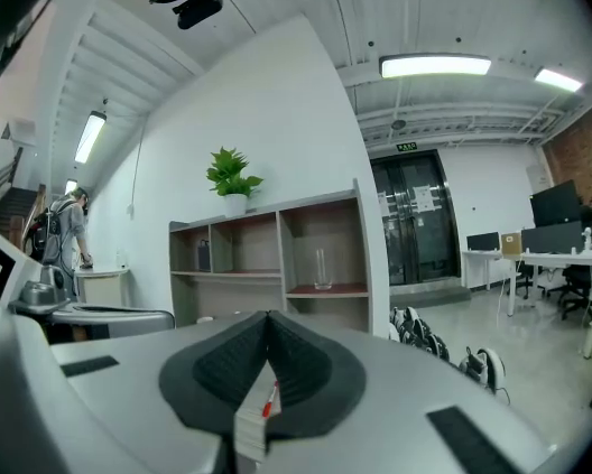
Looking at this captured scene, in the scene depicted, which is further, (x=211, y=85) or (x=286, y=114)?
(x=211, y=85)

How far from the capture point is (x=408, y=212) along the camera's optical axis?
293.2 centimetres

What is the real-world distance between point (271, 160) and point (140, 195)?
132.1 centimetres

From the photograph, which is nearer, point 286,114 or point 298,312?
point 298,312

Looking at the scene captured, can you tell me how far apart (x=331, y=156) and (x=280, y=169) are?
0.702 feet

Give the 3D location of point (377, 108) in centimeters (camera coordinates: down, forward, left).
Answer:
(-170.7, 186.6, -115.0)

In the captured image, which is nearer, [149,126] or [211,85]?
[211,85]

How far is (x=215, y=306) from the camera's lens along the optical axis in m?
0.763

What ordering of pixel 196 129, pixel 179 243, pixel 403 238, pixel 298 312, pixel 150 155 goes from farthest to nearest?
pixel 403 238
pixel 150 155
pixel 196 129
pixel 179 243
pixel 298 312

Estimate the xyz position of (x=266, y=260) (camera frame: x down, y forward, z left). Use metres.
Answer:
(0.098, 0.689, 0.122)

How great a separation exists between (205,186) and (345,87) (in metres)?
1.962

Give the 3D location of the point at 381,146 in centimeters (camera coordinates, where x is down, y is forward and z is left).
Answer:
(-152.3, 257.6, -150.5)

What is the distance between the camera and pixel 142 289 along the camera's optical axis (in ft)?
3.369

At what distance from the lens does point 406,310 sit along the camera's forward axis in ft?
5.097

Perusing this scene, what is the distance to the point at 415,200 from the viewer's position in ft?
9.485

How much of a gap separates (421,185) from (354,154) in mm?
3208

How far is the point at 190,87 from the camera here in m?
0.990

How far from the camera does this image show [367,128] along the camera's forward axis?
214.6 cm

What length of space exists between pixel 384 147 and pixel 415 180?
3.148 ft

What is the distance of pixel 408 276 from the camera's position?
2.883 meters

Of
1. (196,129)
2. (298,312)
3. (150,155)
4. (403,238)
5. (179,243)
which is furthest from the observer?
(403,238)

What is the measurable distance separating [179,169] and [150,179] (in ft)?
1.493

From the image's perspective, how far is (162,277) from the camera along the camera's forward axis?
92.6cm
